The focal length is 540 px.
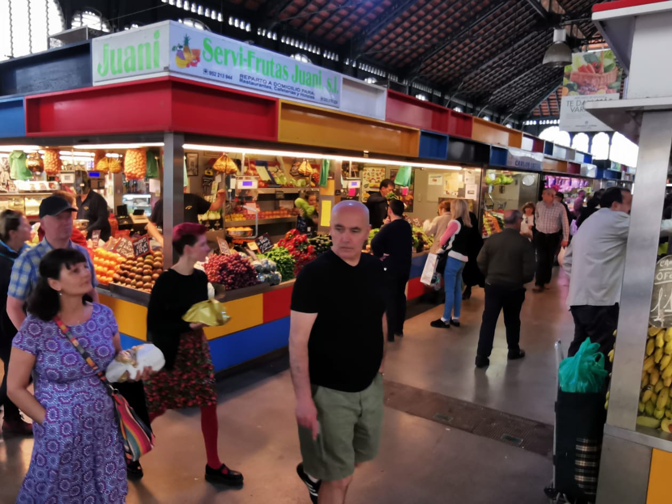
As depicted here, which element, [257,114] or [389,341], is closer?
[257,114]

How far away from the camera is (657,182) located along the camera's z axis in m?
2.43

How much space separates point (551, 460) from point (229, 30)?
15154 mm

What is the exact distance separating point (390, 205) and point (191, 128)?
9.78 feet

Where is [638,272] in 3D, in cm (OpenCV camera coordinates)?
(134, 9, 249)

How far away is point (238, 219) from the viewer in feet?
28.4

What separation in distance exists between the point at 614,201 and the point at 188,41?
13.9ft

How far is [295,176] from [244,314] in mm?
4269

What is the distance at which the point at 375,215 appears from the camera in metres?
9.79

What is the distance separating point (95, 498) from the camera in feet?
8.36

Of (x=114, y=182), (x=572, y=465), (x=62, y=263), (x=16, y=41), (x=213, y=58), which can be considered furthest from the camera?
(x=16, y=41)

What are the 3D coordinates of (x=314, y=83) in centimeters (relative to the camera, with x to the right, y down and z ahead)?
(-25, -194, 617)

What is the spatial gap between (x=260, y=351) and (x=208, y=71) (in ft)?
9.76

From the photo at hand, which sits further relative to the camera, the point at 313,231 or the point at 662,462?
the point at 313,231

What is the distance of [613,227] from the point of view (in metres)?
4.88

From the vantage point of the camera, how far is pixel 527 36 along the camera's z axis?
2533cm

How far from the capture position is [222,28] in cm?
1559

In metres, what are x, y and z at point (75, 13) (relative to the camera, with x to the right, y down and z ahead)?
(-7.08, -6.48, 14.08)

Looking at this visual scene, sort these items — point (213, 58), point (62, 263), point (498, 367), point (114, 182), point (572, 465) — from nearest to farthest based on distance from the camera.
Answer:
point (62, 263) < point (572, 465) < point (213, 58) < point (498, 367) < point (114, 182)

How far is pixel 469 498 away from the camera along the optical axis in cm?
368

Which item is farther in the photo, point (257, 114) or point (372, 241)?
point (372, 241)

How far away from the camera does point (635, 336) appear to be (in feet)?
8.38

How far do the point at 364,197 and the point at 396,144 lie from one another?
3.23 meters
